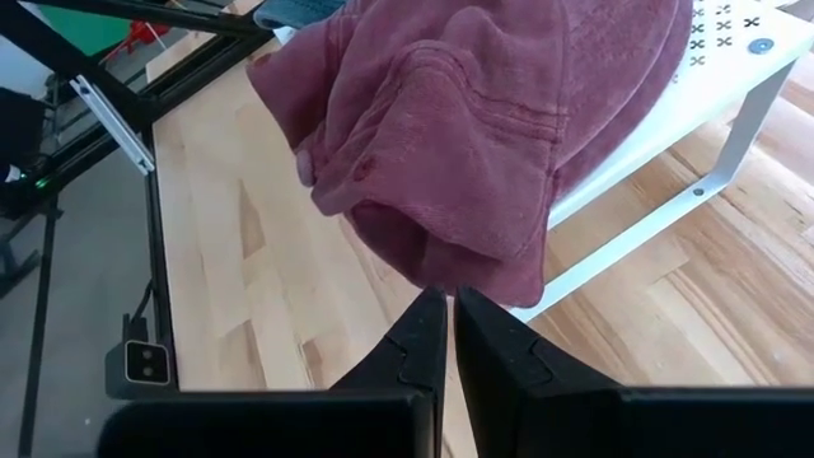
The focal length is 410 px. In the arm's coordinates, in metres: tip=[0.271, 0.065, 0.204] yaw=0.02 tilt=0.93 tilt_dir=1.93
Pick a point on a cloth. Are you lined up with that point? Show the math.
Cloth: at (453, 103)
Spot straight below the gripper: (556, 392)
Offset right in the picture: about 0.006 m (as if seen from straight overhead; perspective puts the point's pixel left of the landing spot)
Offset up in the picture: about 0.059 m
Picture right, in the arm's axes = (cos(yaw), sin(yaw)) = (cos(0.02), sin(0.02)) = (1.000, 0.020)
Picture up, in the arm's axes = (-sin(yaw), cos(yaw)) = (-0.020, 1.000)
Move = offset right * picture right + offset up * picture up = 0.006 * (1.000, 0.020) + 0.059 * (-0.020, 1.000) = (0.005, 0.059) m
New position = tip + move = (0.271, 0.065) + (0.005, 0.059) = (0.276, 0.124) m
Length of the move = sqrt(0.005^2 + 0.059^2) = 0.059 m
Lined up (within 0.02 m)? 0.059 >= 0.02, so no
